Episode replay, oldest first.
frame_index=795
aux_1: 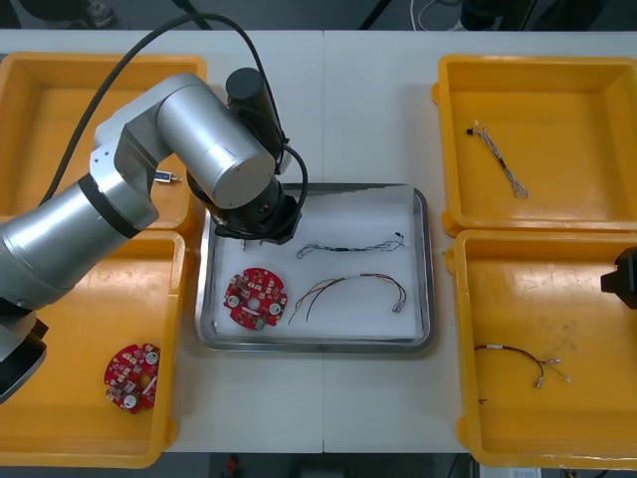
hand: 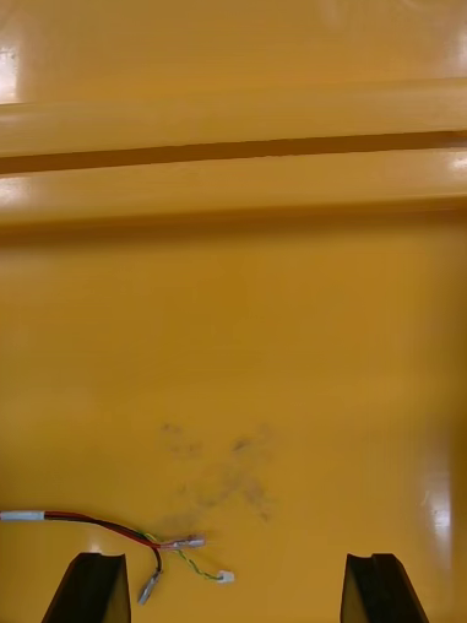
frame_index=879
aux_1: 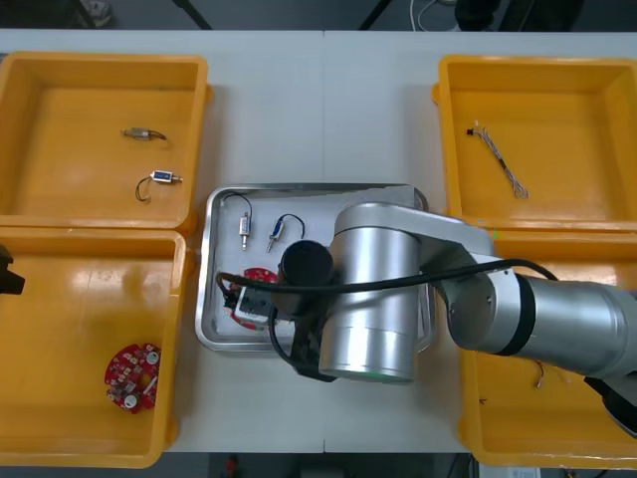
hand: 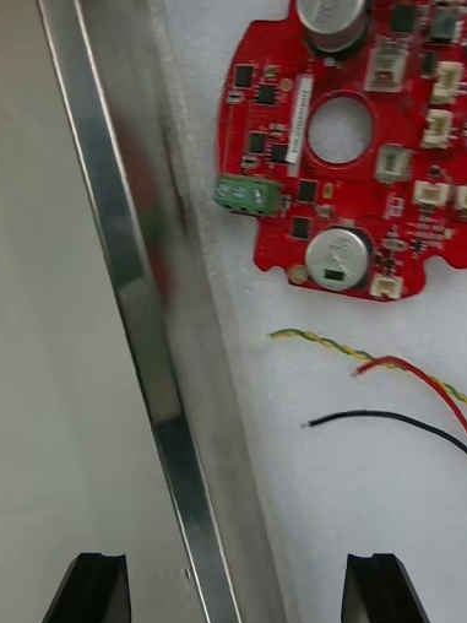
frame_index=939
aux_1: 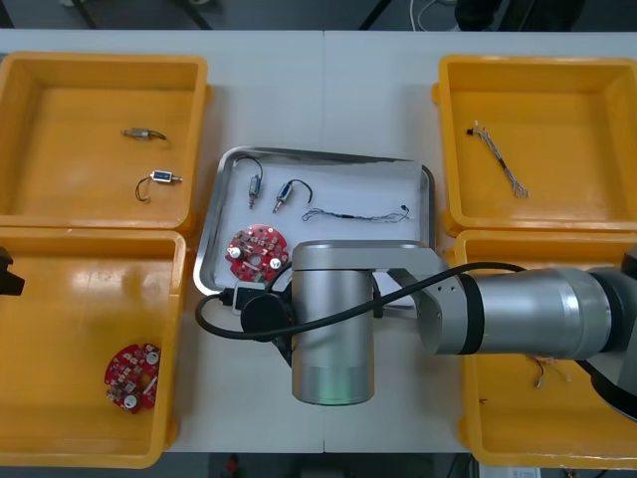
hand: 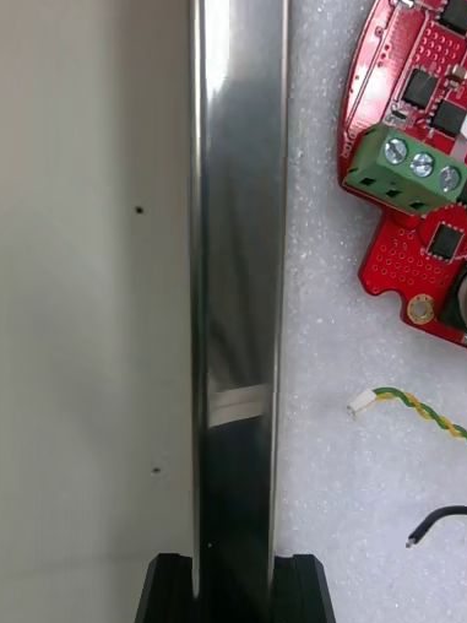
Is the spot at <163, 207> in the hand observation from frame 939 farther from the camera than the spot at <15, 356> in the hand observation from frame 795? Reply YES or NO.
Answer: NO
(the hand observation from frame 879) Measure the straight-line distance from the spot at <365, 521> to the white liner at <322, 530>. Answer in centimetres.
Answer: 1.5cm
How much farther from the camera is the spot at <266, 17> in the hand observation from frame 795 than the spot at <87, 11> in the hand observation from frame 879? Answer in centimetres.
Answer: 7.7cm
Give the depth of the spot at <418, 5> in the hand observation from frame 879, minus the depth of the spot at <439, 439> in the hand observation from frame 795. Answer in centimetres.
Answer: -11.4cm
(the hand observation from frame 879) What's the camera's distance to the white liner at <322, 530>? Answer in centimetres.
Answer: 16.5cm
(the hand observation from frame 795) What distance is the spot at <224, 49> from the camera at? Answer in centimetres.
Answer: 20.2cm
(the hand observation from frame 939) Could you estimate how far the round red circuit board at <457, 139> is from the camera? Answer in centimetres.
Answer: 11.8cm
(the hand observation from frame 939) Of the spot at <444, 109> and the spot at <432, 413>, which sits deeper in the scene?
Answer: the spot at <432, 413>
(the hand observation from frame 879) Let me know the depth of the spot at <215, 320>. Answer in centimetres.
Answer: 15.7cm
